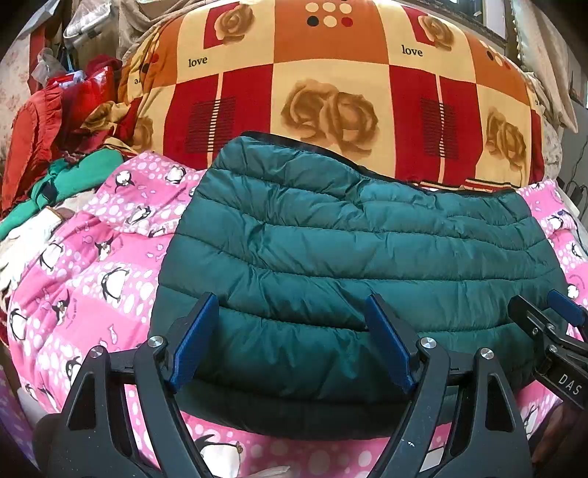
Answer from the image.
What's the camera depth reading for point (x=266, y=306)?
13.1 centimeters

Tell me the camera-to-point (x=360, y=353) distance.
11.0 centimeters

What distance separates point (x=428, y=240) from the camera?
15.6 centimeters

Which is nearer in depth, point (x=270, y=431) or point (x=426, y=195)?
point (x=270, y=431)

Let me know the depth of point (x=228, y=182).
19.5 centimeters

